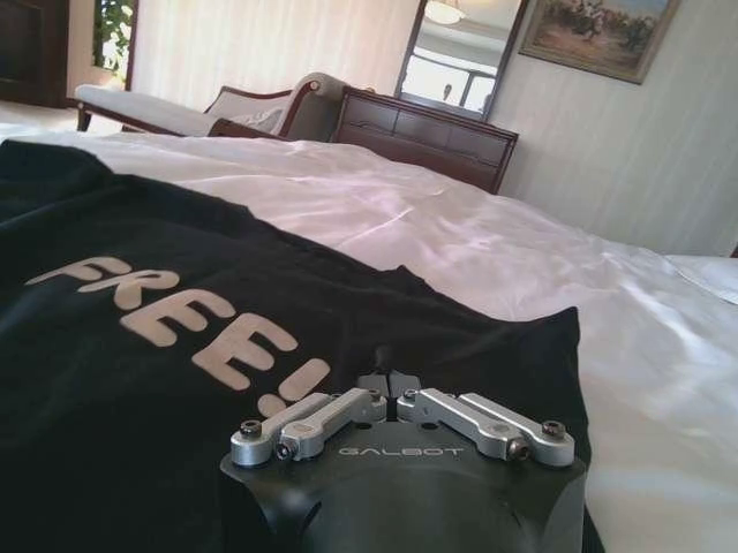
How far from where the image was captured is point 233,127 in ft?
5.198

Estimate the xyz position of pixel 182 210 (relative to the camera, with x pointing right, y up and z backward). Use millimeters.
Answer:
(-157, 61, -391)

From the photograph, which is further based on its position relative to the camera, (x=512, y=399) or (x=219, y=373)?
(x=512, y=399)

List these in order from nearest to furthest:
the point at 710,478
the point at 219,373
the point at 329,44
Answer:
1. the point at 219,373
2. the point at 710,478
3. the point at 329,44

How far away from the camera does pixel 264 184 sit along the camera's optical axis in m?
0.587

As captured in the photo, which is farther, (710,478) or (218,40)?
(218,40)

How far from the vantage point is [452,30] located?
287.1 centimetres

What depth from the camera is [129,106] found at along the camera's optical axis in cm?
293.3

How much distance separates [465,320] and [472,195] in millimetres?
851

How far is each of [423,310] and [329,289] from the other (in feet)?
0.253

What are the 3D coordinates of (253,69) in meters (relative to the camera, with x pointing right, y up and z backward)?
(-0.817, 1.556, -3.309)

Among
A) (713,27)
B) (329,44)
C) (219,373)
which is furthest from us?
(329,44)

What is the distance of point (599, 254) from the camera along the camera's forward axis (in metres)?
0.942

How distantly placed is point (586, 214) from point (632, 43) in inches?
40.46

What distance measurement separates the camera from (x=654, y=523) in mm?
208

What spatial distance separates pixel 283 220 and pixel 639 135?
299.1cm

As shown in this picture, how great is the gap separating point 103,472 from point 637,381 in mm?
377

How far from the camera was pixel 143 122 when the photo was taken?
2.931m

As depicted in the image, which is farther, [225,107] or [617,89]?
[225,107]

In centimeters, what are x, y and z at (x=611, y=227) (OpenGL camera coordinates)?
(161.3, 34.1, -291.3)

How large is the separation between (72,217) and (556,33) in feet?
10.332

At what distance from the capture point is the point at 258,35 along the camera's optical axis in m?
3.235

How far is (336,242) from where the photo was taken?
1.461ft
